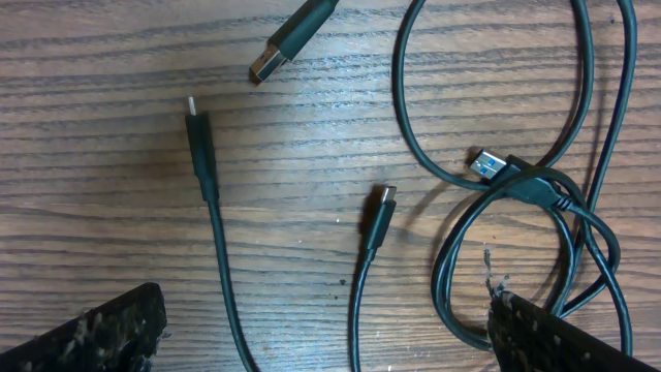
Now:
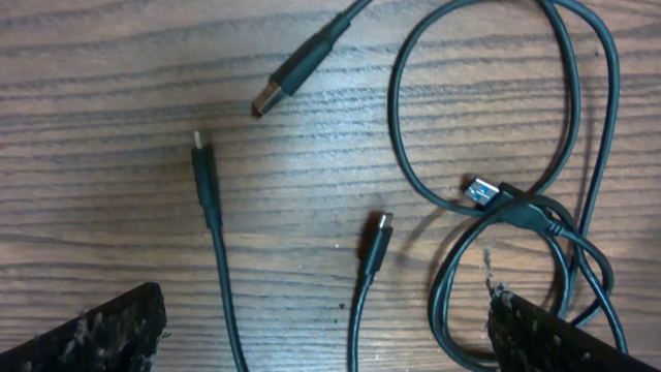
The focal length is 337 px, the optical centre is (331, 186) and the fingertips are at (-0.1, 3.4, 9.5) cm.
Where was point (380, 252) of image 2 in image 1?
[382, 229]
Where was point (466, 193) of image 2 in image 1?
[472, 167]
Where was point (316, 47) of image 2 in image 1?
[317, 6]
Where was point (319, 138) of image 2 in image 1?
[320, 108]
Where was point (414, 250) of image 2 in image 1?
[417, 225]
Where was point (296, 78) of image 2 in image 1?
[296, 40]
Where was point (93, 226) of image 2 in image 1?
[84, 198]
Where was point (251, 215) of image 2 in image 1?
[249, 187]
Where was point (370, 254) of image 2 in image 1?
[371, 231]
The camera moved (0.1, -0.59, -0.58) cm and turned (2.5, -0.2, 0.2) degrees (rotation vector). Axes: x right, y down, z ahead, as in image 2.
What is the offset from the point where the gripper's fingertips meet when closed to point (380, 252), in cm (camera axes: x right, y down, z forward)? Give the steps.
In image 1: (382, 229)
Lens distortion: small
With the camera's turn undone = (382, 229) rotated by (-2.5, 0.2, -0.2) degrees = (384, 244)
Shift in y = 244 - 252 = -8 px, too small to triangulate
Depth: about 15.5 cm
Right of the camera = (x - centre x) * depth / focal length = (380 - 331) * 15.5 / 337 = 2.3 cm
Down from the camera = (y - centre y) * depth / focal length = (252 - 186) * 15.5 / 337 = 3.0 cm
Offset = (right, down, depth) - fingertips = (2.3, 3.0, 15.5) - (-0.1, 3.4, 9.5) = (2.4, -0.4, 6.0) cm
Between the fingers? no
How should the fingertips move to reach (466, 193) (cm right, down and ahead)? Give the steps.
In image 1: (472, 167)
Lens distortion: small
With the camera's turn undone = (472, 167) rotated by (-2.5, 0.2, -0.2) degrees = (473, 181)
Shift in y = 181 - 193 = -12 px
Pixels from centre = 181 - 186 = -5 px
Depth = (focal length * move down - pixels from centre * move ahead) / shift = (337 * (-0.59) - (-5) * (-0.58)) / (-12) = (-198.83 - 2.9) / (-12) = -201.73 / (-12) = 16.8 cm
Right of the camera = (x - centre x) * depth / focal length = (466 - 331) * 16.8 / 337 = 6.7 cm
Down from the camera = (y - centre y) * depth / focal length = (193 - 186) * 16.8 / 337 = 0.3 cm
Offset = (right, down, depth) - fingertips = (6.7, 0.3, 16.8) - (-0.1, 3.4, 9.5) = (6.8, -3.1, 7.3) cm
Between the fingers? no
